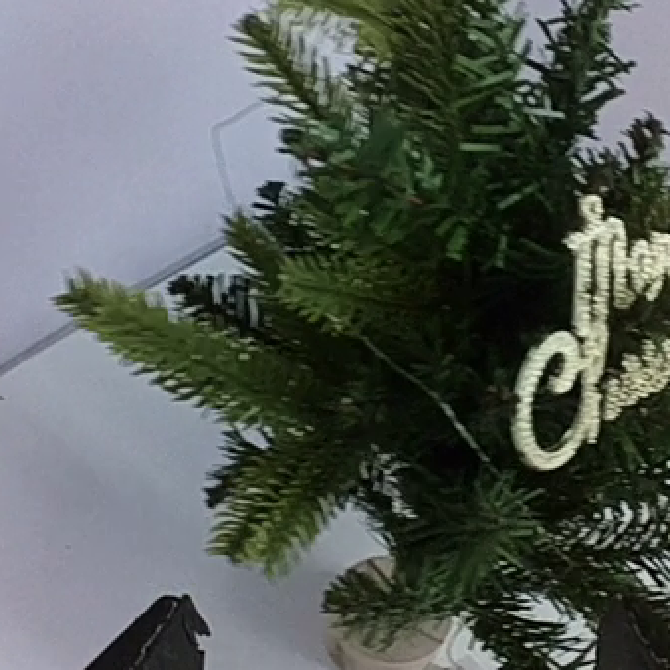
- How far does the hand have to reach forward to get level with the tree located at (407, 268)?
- 3.6 inches.
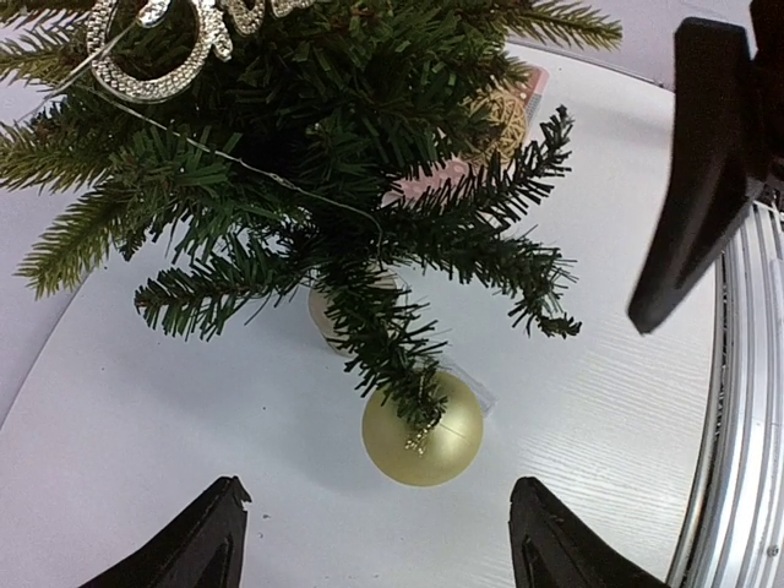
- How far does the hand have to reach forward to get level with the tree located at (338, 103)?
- 2.1 inches.
